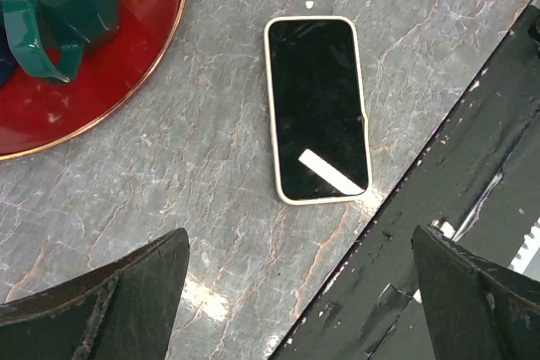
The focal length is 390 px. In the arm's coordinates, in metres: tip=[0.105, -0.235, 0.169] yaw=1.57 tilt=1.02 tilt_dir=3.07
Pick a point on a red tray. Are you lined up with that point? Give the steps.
Red tray: at (31, 115)
Where the gripper would land if it went straight down: (282, 240)
Gap right in the picture ~ -0.189 m
Gap up in the picture ~ 0.093 m
Picture right, in the arm's axes = (cos(yaw), sin(yaw)) = (cos(1.57), sin(1.57)) = (0.001, 1.000)
Picture up, in the arm's axes = (-sin(yaw), cos(yaw)) = (-1.000, 0.001)
Move = gap right * picture right + gap up * picture up = -0.189 * (0.001, 1.000) + 0.093 * (-1.000, 0.001) = (-0.093, -0.189) m
Goal = tip + move = (0.105, -0.235) + (-0.093, -0.189) = (0.012, -0.424) m
Length of the move = sqrt((-0.093)**2 + (-0.189)**2) = 0.211 m
Lined up (within 0.02 m)? 0.211 >= 0.02, so no
